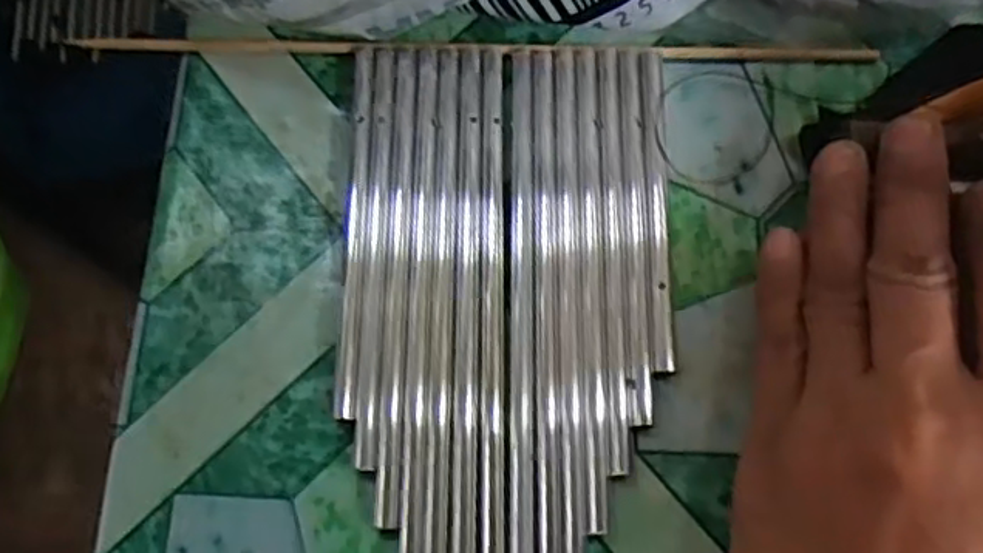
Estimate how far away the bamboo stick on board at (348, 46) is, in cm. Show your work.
Opposite edges: (74, 46), (880, 56)
Actual size ≈ 24.9 cm
Size in pixels = √((880 − 74)² + (56 − 46)²) = 806 px
Focal length ≈ 920 px
Depth = focal length × actual size / size in pixels = 920 × 24.9 / 806 = 28.4 cm
